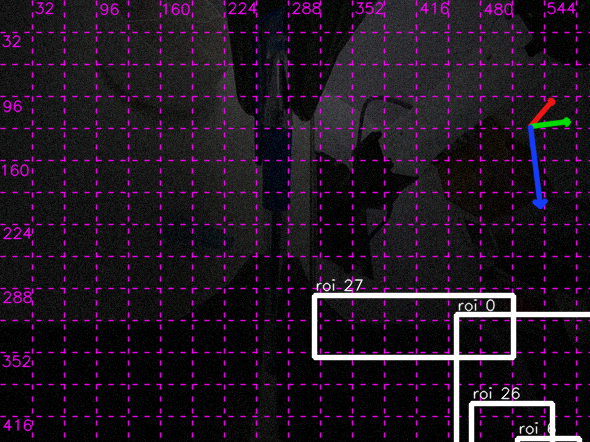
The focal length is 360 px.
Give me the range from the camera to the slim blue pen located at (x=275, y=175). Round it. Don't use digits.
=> thirteen centimetres
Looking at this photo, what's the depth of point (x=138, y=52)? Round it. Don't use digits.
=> thirty-seven centimetres
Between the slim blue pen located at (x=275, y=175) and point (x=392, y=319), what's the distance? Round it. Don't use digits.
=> forty-nine centimetres
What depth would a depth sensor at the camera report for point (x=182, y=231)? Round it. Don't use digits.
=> thirty-nine centimetres
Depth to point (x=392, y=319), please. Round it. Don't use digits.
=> fifty-six centimetres
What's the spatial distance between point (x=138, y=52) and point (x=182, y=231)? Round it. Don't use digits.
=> nineteen centimetres
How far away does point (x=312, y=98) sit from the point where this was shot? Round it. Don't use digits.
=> twelve centimetres
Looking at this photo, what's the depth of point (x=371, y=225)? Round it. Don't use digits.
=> sixty-four centimetres
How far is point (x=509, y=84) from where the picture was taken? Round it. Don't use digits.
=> thirty-five centimetres
